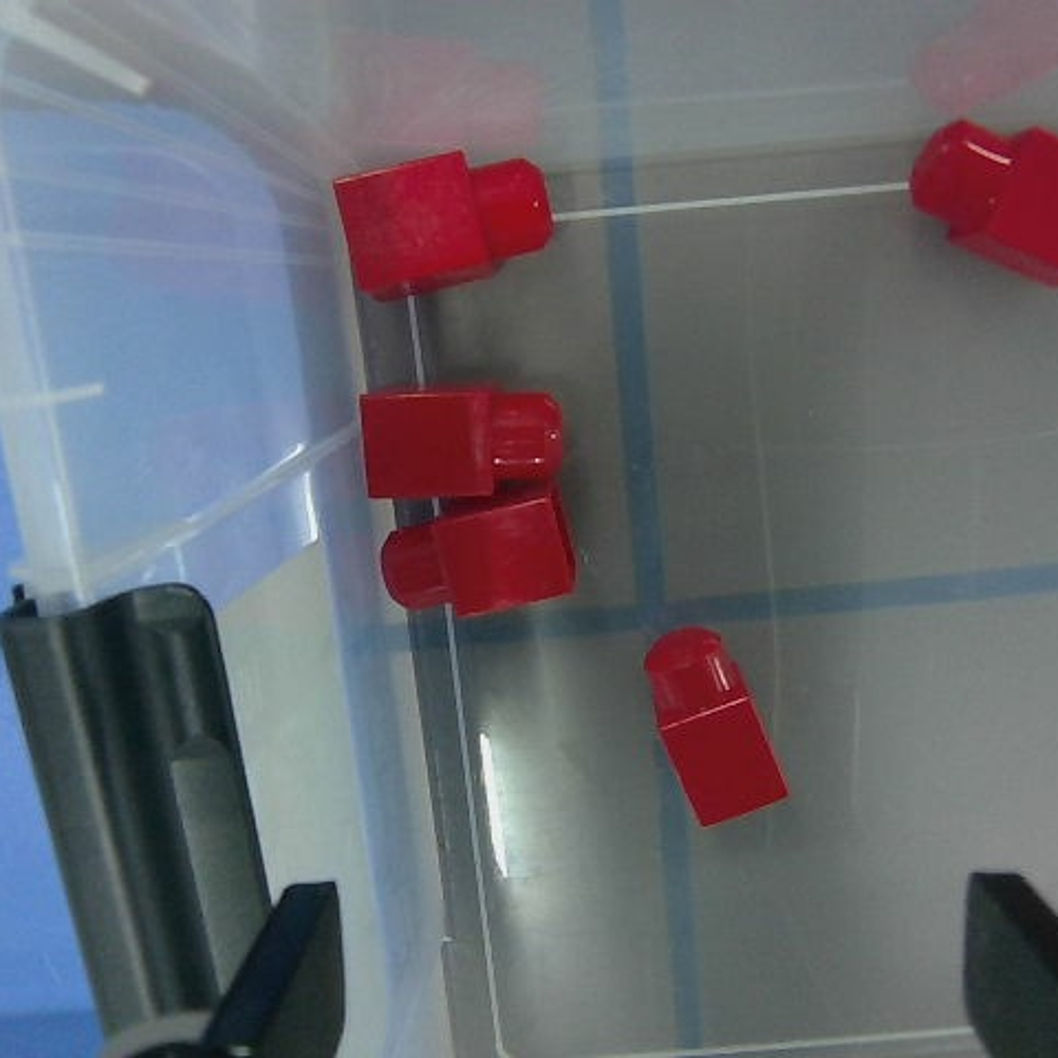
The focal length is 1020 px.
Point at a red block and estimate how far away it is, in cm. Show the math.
Location: (710, 728)
Edge pixels: (672, 631), (744, 812)
Span in pixels = sqrt((744 - 672)^2 + (812 - 631)^2) = 195 px
Actual span: about 6.1 cm
Distance from the camera = focal length * actual span / span in pixels = 1020 * 6.1 / 195 = 31.9 cm
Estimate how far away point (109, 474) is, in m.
0.176
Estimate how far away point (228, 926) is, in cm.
18.8
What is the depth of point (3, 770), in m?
0.364
